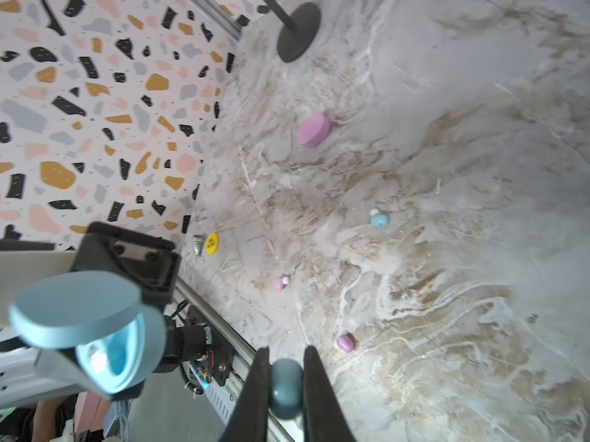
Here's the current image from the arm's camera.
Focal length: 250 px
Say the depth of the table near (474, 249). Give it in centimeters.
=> 26.4 cm
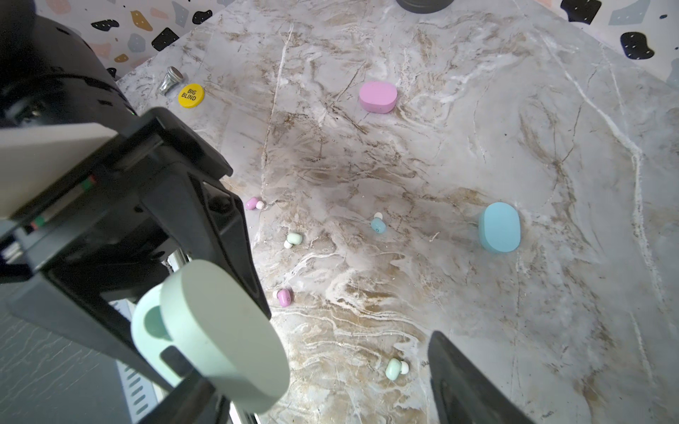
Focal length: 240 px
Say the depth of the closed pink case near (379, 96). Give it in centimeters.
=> 36.9 cm
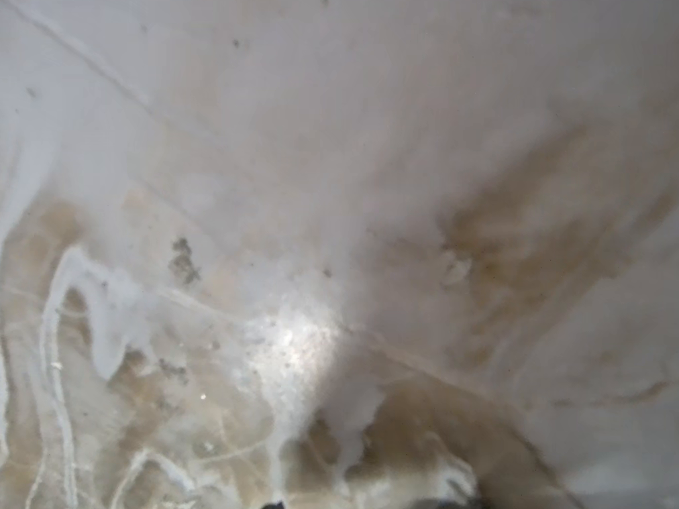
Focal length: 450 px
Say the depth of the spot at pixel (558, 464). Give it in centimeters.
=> 8.0 cm
